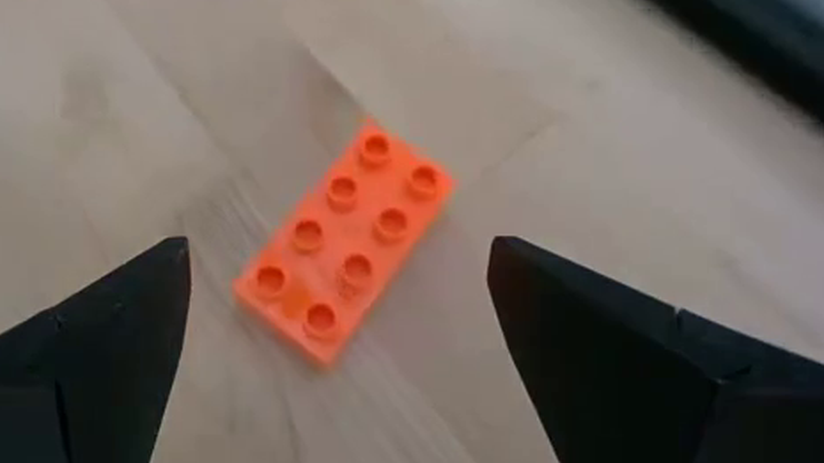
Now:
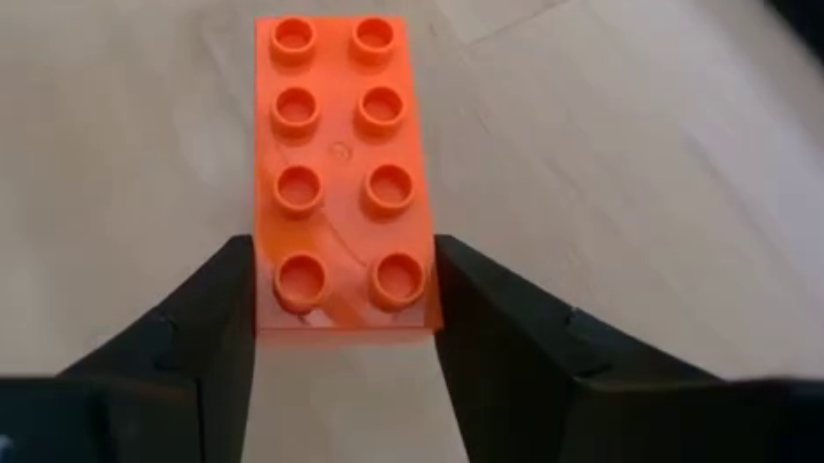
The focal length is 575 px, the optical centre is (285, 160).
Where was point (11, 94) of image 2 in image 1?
hidden
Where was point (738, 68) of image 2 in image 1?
[748, 159]
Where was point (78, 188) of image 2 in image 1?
hidden
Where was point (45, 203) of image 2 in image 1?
hidden
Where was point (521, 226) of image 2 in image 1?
hidden
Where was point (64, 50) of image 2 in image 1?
[56, 280]
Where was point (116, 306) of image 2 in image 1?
out of view
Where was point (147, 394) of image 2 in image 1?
on the gripper
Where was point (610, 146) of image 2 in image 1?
[626, 275]
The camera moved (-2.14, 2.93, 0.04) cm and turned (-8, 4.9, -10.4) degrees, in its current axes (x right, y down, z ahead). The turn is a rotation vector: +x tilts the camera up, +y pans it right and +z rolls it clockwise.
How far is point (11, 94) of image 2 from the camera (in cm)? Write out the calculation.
In image 1: hidden, so can't triangulate
Depth ≈ 15.6 cm
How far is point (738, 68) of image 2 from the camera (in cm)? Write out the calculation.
In image 1: (748, 159)
Lens distortion: small
Corrected for the turn = (748, 159) rotated by (8, -4.9, 10.4) degrees = (672, 156)
Shift in y = 156 − 68 = 88 px
Pixels from centre = 156 − 160 = -4 px
Depth = (focal length × move down − pixels from centre × move ahead) / shift = (575 × 2.93 − (-4) × 0.04) / 88 = (1684.75 − (-0.16)) / 88 = 1684.91 / 88 = 19.1 cm
